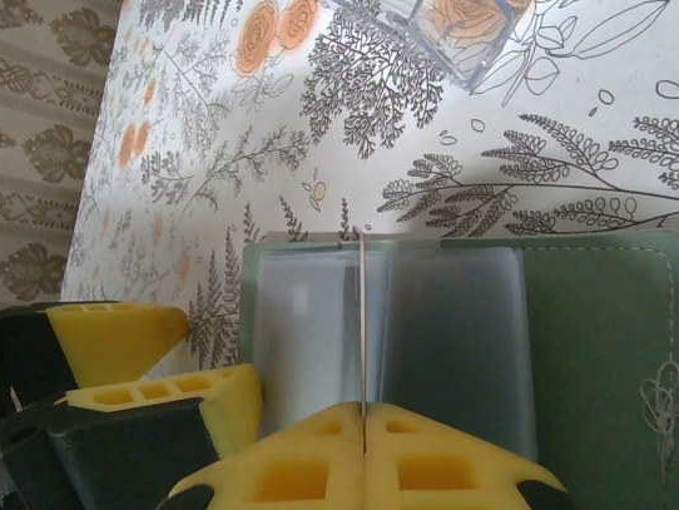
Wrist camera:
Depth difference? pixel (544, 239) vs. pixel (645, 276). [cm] Subtracting the depth of pixel (645, 276) from that of pixel (544, 239) gives 2.1 cm.
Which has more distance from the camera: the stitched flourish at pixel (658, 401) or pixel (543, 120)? Comparing how far pixel (543, 120) and the stitched flourish at pixel (658, 401) are from the camera, the farther is pixel (543, 120).
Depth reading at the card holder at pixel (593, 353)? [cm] The camera sees the card holder at pixel (593, 353) at a depth of 9.7 cm.
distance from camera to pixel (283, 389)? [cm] The distance between the lens and pixel (283, 389) is 16.3 cm.
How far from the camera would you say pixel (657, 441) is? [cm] In camera coordinates, pixel (657, 441) has a depth of 8.7 cm.
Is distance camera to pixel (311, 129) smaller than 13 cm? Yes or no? no
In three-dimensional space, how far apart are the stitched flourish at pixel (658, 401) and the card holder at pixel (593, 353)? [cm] The straight-line distance between the stitched flourish at pixel (658, 401) and the card holder at pixel (593, 353) is 1.4 cm.
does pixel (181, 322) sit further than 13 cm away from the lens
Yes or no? yes
